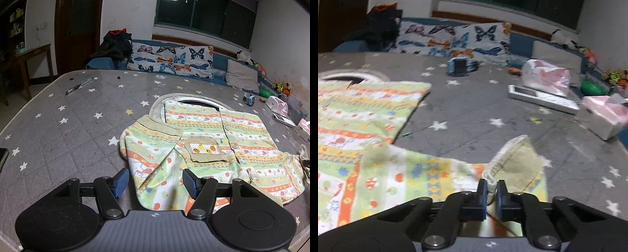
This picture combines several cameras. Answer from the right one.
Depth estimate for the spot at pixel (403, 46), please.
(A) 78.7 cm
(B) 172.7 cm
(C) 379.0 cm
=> (B) 172.7 cm
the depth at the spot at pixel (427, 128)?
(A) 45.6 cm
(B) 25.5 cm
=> (B) 25.5 cm
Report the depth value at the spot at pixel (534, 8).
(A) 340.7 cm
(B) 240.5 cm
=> (B) 240.5 cm
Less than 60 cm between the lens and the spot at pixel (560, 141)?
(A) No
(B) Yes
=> (B) Yes
